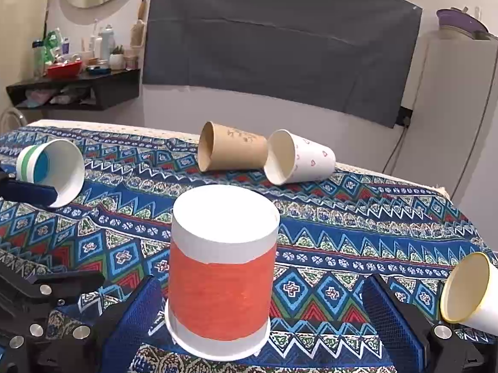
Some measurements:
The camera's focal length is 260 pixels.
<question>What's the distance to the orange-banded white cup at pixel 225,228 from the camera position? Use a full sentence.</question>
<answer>The orange-banded white cup at pixel 225,228 is at a depth of 11.7 centimeters.</answer>
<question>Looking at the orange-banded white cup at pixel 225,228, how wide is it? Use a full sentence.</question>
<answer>Edge to edge, the orange-banded white cup at pixel 225,228 spans 5.3 centimeters.</answer>
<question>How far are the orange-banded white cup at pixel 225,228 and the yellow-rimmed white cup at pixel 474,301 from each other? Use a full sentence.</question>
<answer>The segment joining the orange-banded white cup at pixel 225,228 and the yellow-rimmed white cup at pixel 474,301 has a length of 23.7 centimeters.</answer>
